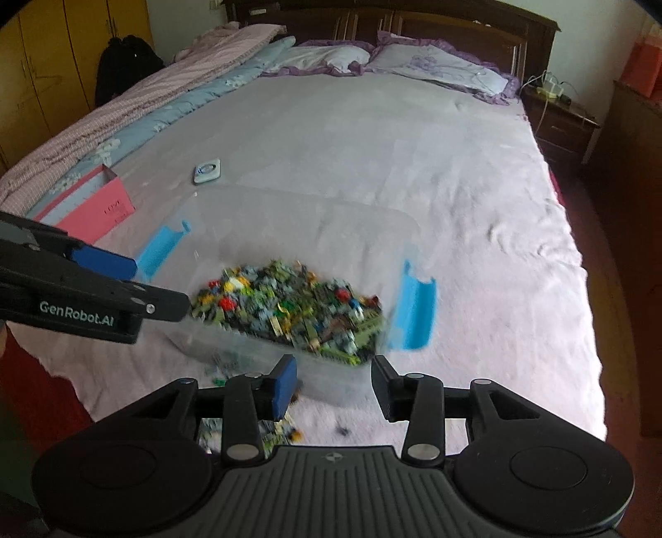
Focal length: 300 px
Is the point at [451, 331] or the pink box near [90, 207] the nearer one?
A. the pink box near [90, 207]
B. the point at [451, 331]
B.
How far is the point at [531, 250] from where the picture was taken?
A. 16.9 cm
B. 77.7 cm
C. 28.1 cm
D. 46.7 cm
D.
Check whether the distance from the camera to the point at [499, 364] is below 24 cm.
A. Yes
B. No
B.
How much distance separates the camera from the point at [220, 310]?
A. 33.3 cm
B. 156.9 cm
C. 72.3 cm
A.
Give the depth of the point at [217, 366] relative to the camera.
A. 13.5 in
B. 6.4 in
A.
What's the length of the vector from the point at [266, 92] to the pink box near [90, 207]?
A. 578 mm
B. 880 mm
B.
